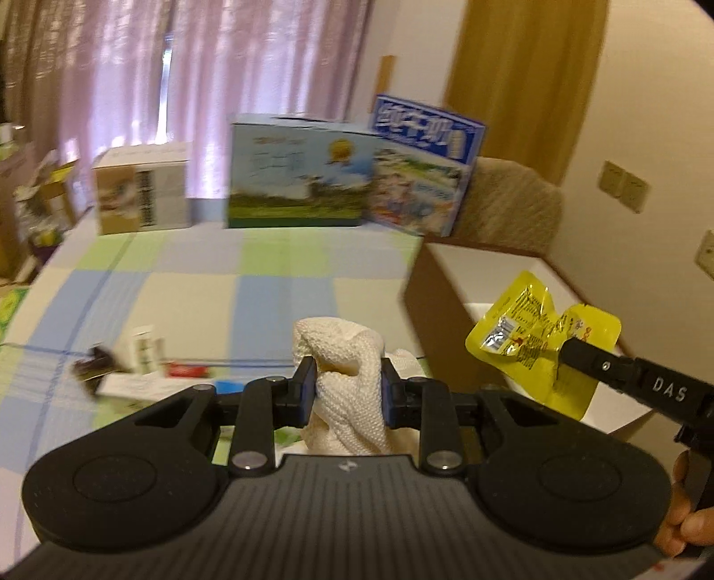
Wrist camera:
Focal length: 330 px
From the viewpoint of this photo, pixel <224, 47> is 1093 millimeters away.
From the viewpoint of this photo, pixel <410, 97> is 814 millimeters away.
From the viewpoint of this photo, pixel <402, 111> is 600 millimeters away.
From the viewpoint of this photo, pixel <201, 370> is 324 millimeters away.
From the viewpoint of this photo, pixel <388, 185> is 689 millimeters away.
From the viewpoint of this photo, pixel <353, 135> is 570 millimeters away.
